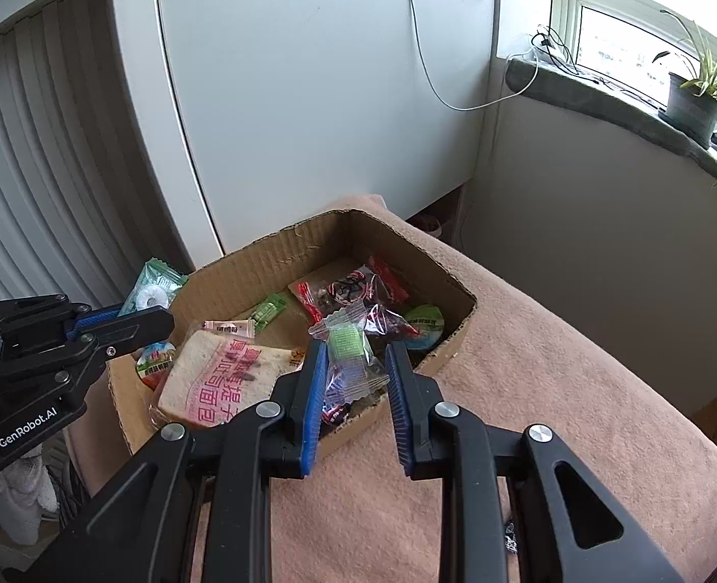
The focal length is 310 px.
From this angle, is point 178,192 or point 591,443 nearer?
point 591,443

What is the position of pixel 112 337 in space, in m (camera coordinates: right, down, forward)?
(-0.111, 0.023, 0.109)

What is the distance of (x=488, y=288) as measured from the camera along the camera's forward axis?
0.305 m

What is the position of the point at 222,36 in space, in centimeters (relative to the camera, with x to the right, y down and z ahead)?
(-12.4, -22.9, 19.4)

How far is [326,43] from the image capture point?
0.889 ft

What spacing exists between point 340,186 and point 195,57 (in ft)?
0.886

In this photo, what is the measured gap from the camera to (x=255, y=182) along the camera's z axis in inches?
12.83

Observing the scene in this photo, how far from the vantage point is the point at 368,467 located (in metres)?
0.200

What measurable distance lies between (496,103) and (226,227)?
0.610 meters

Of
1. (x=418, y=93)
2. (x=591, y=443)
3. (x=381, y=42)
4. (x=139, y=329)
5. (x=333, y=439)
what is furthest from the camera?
(x=418, y=93)

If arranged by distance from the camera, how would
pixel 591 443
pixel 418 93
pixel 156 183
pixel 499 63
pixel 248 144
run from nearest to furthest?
pixel 591 443 < pixel 156 183 < pixel 248 144 < pixel 418 93 < pixel 499 63

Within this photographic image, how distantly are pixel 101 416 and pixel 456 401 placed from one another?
12.60 inches

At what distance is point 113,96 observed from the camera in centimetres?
22.8

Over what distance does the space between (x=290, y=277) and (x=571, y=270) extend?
0.659 metres

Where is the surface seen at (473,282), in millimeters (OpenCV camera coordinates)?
(119, -8, 311)

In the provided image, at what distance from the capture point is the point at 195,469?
0.063 metres

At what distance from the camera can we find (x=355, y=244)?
323 millimetres

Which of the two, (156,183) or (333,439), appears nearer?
(333,439)

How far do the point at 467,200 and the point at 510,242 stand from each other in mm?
159

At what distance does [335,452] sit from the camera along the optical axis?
0.677ft

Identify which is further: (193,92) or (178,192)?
(178,192)

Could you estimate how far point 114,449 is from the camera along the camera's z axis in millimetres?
185

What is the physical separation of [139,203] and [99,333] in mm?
325
